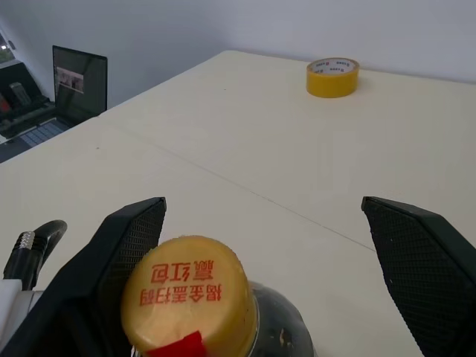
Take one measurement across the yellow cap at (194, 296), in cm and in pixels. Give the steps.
True span: about 2.9 cm
Endpoints: (123, 296), (252, 296)
Apparent span = 252 - 123 = 129 px
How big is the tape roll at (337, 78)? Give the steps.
True span: about 8.6 cm
Endpoints: (307, 78), (357, 78)
Apparent span = 357 - 307 = 50 px
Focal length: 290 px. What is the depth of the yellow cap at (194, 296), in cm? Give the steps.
Distance = focal length * true span / apparent span = 290 * 2.9 / 129 = 6.5 cm
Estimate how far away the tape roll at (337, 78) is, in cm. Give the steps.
Distance = focal length * true span / apparent span = 290 * 8.6 / 50 = 49.9 cm
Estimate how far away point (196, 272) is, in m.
0.067
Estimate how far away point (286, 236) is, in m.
0.309
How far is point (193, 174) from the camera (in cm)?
41.7
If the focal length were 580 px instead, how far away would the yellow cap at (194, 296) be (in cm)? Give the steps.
Distance = focal length * true span / apparent span = 580 * 2.9 / 129 = 13.0 cm
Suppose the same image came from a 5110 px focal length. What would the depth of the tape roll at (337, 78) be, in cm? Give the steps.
Distance = focal length * true span / apparent span = 5110 * 8.6 / 50 = 878.9 cm
